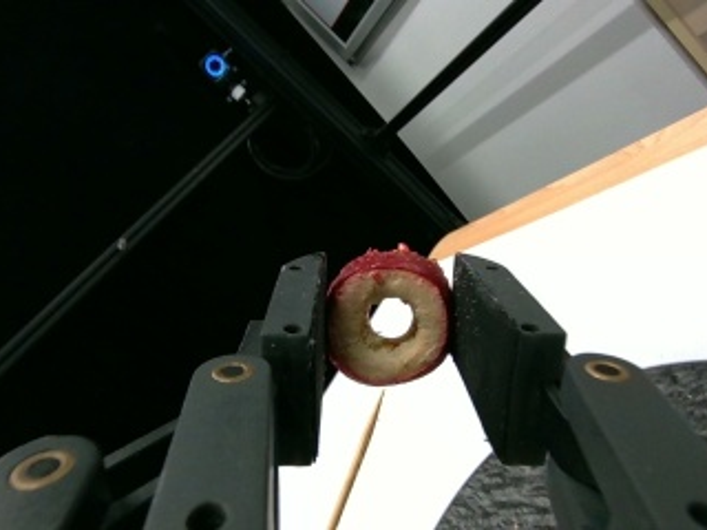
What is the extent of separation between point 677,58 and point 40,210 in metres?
1.564

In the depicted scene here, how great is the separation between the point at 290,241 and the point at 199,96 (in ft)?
1.624

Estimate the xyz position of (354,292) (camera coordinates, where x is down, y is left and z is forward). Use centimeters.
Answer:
(0.6, 0.0, 10.4)

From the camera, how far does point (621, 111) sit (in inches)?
50.89

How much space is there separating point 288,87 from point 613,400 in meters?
1.446

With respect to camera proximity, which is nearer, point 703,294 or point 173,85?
point 703,294

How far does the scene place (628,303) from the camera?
26.7cm

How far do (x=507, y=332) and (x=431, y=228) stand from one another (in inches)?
57.83

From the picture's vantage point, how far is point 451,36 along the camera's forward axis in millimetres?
1386

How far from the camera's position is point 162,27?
1364 millimetres

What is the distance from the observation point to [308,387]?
2.95 inches

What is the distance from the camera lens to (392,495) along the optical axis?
0.314 meters

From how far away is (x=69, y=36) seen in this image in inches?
48.38

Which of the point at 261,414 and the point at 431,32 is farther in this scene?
the point at 431,32

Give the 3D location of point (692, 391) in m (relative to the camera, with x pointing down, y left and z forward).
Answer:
(0.048, -0.127, 0.179)

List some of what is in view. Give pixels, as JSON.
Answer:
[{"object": "red-skinned ring slice", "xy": [389, 319]}]

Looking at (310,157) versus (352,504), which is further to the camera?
(310,157)

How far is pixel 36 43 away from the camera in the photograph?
46.74 inches
